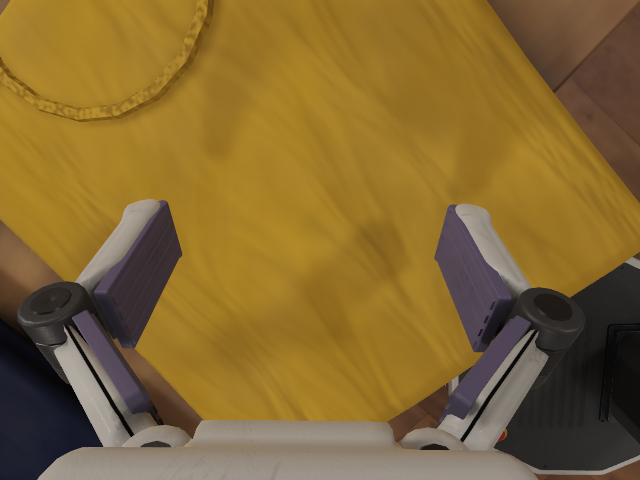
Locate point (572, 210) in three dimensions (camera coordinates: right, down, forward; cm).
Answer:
(10.4, -1.2, 15.2)

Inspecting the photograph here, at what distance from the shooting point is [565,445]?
0.88m

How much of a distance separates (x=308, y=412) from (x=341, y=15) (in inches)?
7.07

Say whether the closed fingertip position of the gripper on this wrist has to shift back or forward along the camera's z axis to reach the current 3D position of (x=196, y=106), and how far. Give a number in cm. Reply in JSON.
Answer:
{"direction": "forward", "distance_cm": 2.1}

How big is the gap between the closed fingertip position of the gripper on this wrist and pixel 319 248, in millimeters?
31

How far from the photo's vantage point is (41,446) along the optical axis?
0.679ft

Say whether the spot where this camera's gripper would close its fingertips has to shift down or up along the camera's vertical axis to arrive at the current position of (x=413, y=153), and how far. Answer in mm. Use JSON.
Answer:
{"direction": "up", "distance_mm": 31}

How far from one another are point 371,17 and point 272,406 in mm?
181

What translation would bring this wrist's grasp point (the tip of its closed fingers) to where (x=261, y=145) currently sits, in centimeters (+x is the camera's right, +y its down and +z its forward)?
(-2.1, -3.6, 2.1)

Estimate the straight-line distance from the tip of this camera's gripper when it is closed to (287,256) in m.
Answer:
0.04

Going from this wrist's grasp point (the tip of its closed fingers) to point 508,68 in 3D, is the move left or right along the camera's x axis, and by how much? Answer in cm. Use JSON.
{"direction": "right", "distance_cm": 7.7}

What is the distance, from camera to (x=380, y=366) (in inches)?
6.96

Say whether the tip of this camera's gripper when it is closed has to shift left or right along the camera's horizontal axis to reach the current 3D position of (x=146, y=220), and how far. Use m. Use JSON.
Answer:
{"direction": "left", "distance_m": 0.051}

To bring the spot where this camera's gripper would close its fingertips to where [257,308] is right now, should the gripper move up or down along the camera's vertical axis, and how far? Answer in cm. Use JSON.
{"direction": "down", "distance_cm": 3.7}

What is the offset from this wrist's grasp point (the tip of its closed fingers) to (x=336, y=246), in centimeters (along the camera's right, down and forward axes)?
(1.1, 0.7, 2.9)

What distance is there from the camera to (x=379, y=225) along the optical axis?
0.16 metres

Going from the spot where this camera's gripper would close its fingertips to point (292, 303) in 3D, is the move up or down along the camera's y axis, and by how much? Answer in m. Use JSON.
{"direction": "down", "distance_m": 0.034}

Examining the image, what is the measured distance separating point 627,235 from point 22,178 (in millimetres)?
267

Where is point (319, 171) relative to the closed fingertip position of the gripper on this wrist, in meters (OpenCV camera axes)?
(0.004, -0.025, 0.021)

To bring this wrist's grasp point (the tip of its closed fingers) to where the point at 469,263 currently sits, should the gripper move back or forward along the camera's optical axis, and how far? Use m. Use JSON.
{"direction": "back", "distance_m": 0.026}
